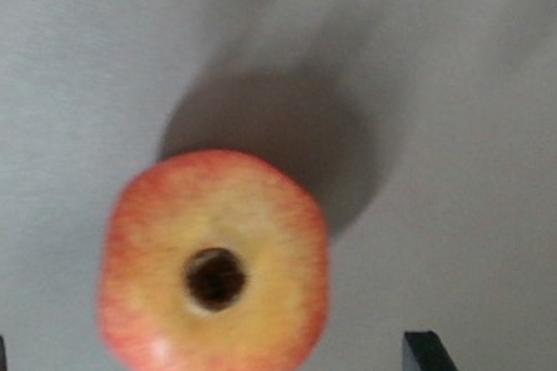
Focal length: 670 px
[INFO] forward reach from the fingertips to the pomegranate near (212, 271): 1.1 in
